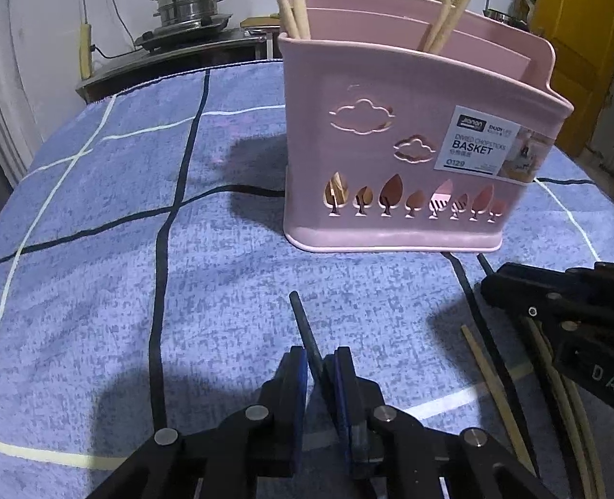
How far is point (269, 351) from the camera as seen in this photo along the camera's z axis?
12.3cm

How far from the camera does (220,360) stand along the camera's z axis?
0.390 feet

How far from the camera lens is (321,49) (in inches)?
3.42

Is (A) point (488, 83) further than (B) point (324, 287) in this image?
No

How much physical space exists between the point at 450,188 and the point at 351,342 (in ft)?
0.30

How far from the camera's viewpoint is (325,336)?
0.422ft

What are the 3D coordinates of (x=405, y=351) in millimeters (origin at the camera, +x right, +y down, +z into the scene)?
(45, 46, 124)

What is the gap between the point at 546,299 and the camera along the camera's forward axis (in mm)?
99

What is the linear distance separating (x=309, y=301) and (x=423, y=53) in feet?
0.39

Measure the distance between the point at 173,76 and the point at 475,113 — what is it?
434mm

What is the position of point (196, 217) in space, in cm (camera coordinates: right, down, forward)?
(-6.8, -2.1, 17.2)

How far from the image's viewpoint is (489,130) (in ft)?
0.35

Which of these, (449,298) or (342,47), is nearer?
(342,47)

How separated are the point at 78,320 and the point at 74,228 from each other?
91 millimetres

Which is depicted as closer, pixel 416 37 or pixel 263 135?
pixel 416 37

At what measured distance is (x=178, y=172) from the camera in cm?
21.1

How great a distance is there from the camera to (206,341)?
124 millimetres
